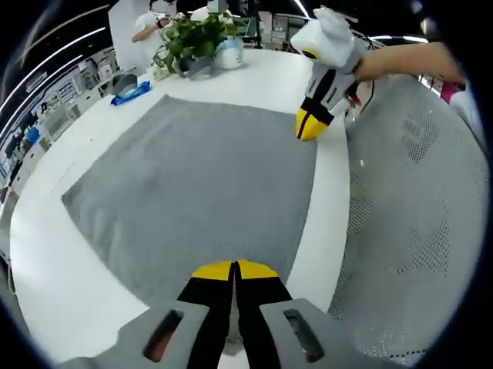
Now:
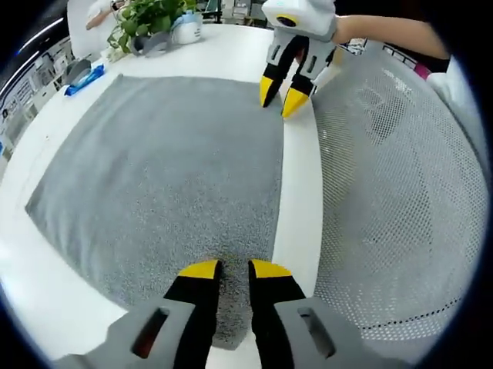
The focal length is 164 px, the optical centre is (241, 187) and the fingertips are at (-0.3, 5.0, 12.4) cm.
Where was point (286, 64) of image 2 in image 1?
[319, 97]
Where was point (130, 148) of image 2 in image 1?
[170, 162]
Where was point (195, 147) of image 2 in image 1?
[230, 170]
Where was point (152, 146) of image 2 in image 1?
[192, 164]
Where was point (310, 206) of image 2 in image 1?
[334, 231]
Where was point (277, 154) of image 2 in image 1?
[307, 183]
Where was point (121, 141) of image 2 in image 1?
[162, 155]
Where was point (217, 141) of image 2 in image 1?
[252, 167]
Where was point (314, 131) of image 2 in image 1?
[345, 161]
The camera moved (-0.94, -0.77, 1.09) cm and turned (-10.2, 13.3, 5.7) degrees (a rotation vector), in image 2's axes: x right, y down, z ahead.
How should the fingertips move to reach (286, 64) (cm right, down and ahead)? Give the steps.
Same point in image 1: (319, 97)
Lens distortion: too large to triangulate
Depth ≈ 18.2 cm
Right of the camera ≈ 6.5 cm
Down from the camera ≈ -18.0 cm
Offset = (right, down, depth) − fingertips = (6.5, -18.0, 18.2) − (-0.3, 5.0, 12.4) = (6.8, -23.0, 5.8) cm
Between the fingers? no
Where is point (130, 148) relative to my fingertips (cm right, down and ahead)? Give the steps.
Same point in image 1: (170, 162)
Lens distortion: too large to triangulate
Depth ≈ 16.2 cm
Right of the camera ≈ -13.5 cm
Down from the camera ≈ -4.7 cm
Offset = (right, down, depth) − fingertips = (-13.5, -4.7, 16.2) − (-0.3, 5.0, 12.4) = (-13.2, -9.7, 3.8) cm
Between the fingers? no
